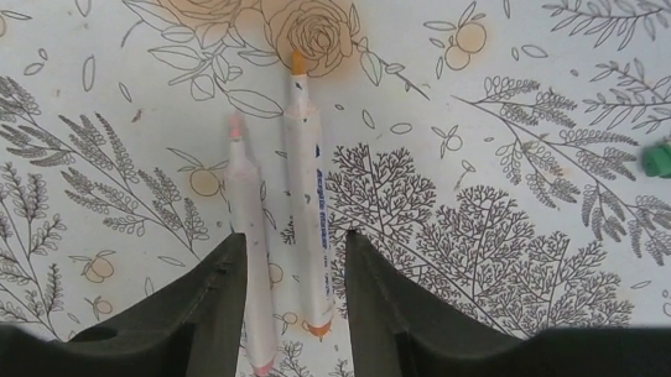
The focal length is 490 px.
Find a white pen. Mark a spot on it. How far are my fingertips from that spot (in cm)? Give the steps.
Where the fingertips would meet: pixel (295, 243), depth ≈ 14.9 cm
White pen: pixel (303, 122), depth ≈ 16.2 cm
Forward = object depth - fingertip depth = 16.2 - 14.9 = 1.3 cm
Right of the fingertips ≈ 0.3 cm
Down from the fingertips ≈ -3.8 cm
Total distance = √(forward² + right² + down²) = √(1.3² + 0.3² + (-3.8)²) = 4.0 cm
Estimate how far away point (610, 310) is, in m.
0.200
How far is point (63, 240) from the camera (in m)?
0.195
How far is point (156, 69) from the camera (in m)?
0.167
